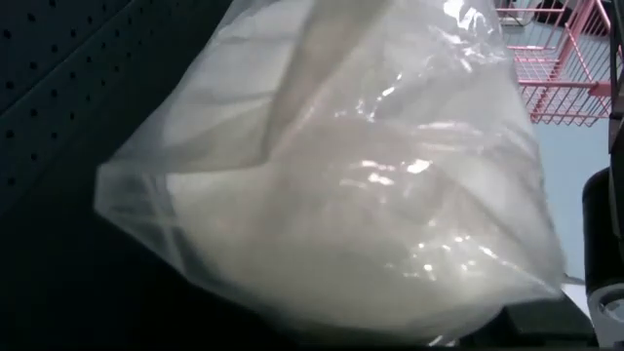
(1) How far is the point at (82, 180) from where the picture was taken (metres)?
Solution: 0.283 m.
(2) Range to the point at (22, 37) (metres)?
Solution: 0.241 m.
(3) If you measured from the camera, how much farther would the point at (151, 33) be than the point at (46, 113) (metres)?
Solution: 0.111 m.
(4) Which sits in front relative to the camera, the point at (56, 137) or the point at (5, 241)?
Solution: The point at (5, 241).
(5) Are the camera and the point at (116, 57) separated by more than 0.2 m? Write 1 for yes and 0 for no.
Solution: 1
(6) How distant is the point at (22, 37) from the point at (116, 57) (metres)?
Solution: 0.091 m.
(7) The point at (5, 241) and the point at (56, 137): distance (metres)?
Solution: 0.094 m.
